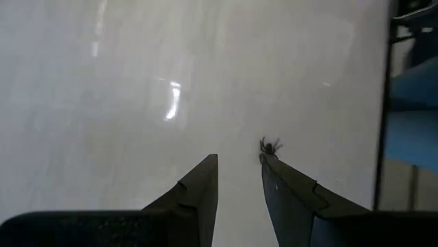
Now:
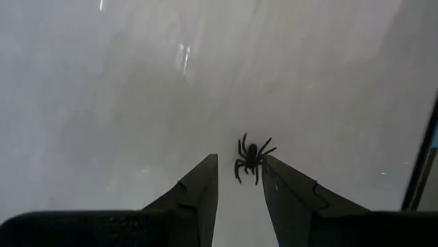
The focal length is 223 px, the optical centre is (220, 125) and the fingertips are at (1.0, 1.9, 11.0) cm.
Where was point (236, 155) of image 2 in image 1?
[259, 151]
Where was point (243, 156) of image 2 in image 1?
[264, 151]
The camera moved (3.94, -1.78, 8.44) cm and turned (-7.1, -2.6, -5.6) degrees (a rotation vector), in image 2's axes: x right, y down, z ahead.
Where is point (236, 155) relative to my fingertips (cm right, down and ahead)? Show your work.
Same point in image 1: (259, 151)
Lens distortion: small
Corrected for the turn = (259, 151) rotated by (7.1, 2.6, 5.6) degrees = (268, 128)
Shift in x = 268 − 236 = 32 px
Pixels from centre = 268 − 220 = 48 px
Depth = (focal length × move right − pixels from centre × move ahead) / shift = (223 × 3.94 − 48 × 8.44) / 32 = (878.62 − 405.12) / 32 = 473.5 / 32 = 14.8 cm
Right of the camera = (x − centre x) × depth / focal length = (236 − 220) × 14.8 / 223 = 1.1 cm
Down from the camera = (y − centre y) × depth / focal length = (155 − 125) × 14.8 / 223 = 2.0 cm
From the fingertips = (right, down, depth) − fingertips = (1.1, 2.0, 14.8) − (1.0, 1.9, 11.0) = (0.1, 0.1, 3.8) cm
Would the fingertips close on that exact spot? no
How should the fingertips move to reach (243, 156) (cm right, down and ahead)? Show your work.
Same point in image 1: (264, 151)
Lens distortion: small
Corrected for the turn = (264, 151) rotated by (7.1, 2.6, 5.6) degrees = (273, 128)
Shift in x = 273 − 243 = 30 px
Pixels from centre = 273 − 220 = 53 px
Depth = (focal length × move right − pixels from centre × move ahead) / shift = (223 × 3.94 − 53 × 8.44) / 30 = (878.62 − 447.32) / 30 = 431.3 / 30 = 14.4 cm
Right of the camera = (x − centre x) × depth / focal length = (243 − 220) × 14.4 / 223 = 1.5 cm
Down from the camera = (y − centre y) × depth / focal length = (156 − 125) × 14.4 / 223 = 2.0 cm
From the fingertips = (right, down, depth) − fingertips = (1.5, 2.0, 14.4) − (1.0, 1.9, 11.0) = (0.5, 0.1, 3.4) cm
Would the fingertips close on that exact spot? no
